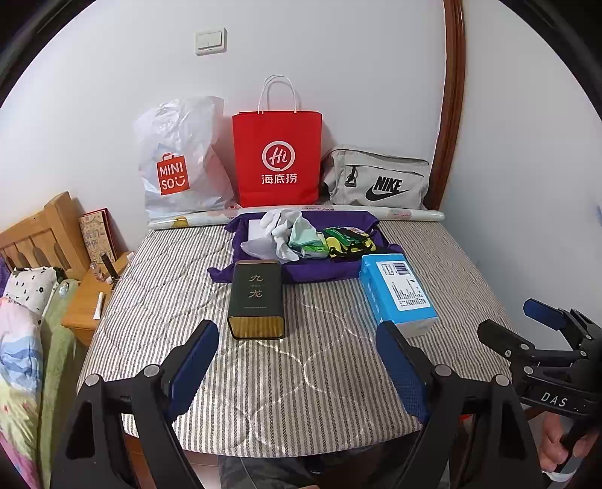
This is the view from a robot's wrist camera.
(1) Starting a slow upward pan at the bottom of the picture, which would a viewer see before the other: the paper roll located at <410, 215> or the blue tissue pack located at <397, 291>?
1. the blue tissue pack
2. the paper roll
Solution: 1
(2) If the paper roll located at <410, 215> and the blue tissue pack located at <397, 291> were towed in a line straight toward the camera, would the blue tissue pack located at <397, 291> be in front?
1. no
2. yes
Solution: 2
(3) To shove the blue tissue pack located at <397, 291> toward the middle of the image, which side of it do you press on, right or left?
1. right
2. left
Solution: 1
